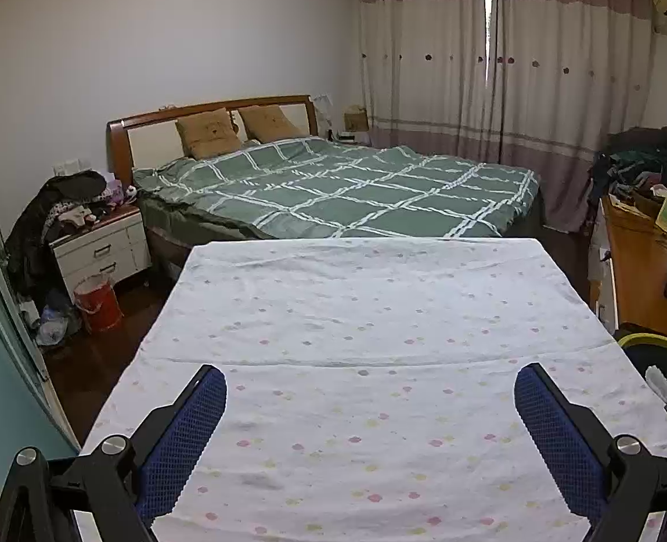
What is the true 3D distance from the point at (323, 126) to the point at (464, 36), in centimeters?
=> 162.7
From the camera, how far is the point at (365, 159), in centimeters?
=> 223.5
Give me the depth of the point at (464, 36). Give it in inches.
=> 100.0
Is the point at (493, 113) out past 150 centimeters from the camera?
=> yes
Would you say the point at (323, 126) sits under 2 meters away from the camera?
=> no
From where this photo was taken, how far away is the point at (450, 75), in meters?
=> 2.774
